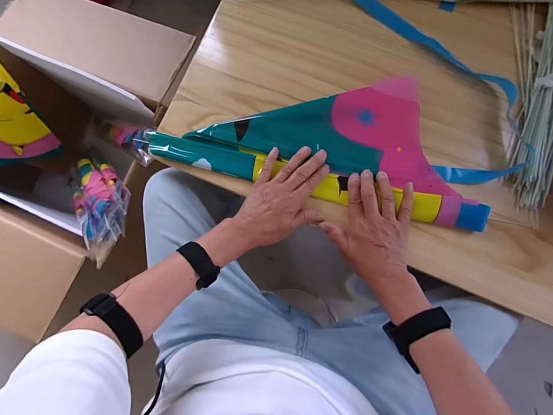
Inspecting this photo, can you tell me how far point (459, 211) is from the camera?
0.416 meters

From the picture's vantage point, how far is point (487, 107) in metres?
0.452

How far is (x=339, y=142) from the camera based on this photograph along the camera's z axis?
1.516 ft

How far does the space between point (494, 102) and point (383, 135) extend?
18.1 centimetres

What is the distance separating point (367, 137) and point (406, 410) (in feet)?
1.279

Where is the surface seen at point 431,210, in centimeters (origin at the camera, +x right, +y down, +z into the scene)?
(23.2, 0.4, 42.5)

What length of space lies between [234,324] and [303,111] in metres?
0.349

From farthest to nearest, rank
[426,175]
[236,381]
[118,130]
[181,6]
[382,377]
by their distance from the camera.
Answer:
[181,6] > [118,130] > [426,175] > [382,377] > [236,381]

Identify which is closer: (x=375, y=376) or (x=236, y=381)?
(x=236, y=381)

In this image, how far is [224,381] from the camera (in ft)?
1.096

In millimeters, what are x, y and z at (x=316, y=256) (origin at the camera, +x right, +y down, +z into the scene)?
(132, 161, 936)

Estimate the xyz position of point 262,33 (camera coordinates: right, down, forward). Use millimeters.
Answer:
(-25, -313, 515)

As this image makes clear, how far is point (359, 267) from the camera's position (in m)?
0.410

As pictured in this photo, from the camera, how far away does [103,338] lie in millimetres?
260

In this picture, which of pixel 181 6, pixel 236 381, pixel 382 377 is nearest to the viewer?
pixel 236 381

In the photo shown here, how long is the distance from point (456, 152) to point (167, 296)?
0.466 meters

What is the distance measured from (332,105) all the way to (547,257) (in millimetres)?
388

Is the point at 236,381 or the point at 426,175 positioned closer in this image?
the point at 236,381

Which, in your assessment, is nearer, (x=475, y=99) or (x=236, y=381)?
(x=236, y=381)

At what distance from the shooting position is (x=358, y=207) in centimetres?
42.6

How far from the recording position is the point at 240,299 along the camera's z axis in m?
0.451

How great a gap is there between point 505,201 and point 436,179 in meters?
0.110

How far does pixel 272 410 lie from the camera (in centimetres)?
28.4
